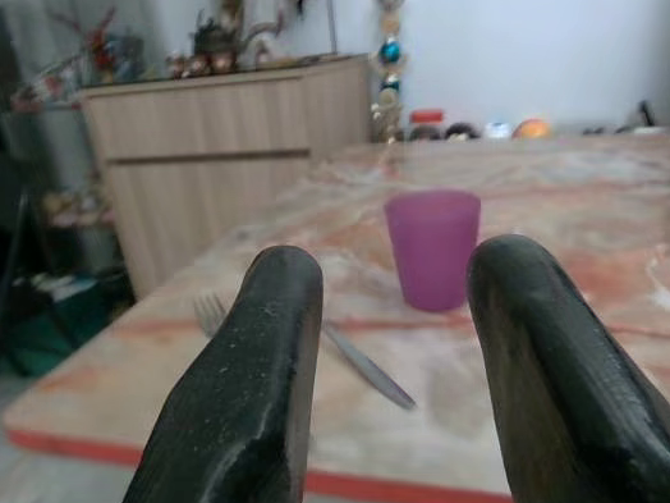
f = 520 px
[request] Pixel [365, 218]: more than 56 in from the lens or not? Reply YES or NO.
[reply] NO
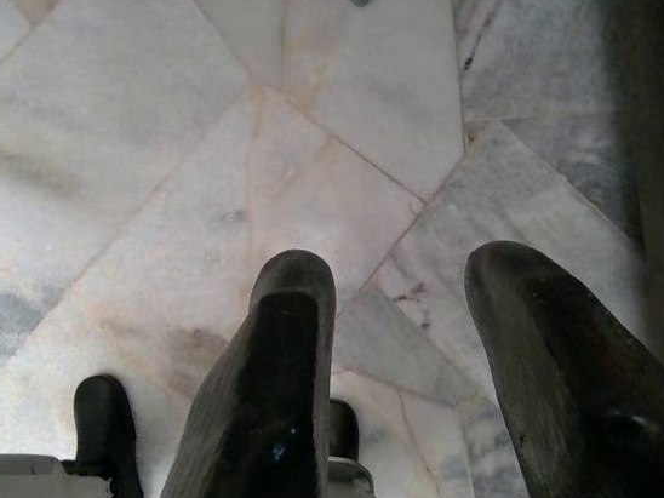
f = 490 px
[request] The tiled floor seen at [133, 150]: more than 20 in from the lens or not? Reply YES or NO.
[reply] YES
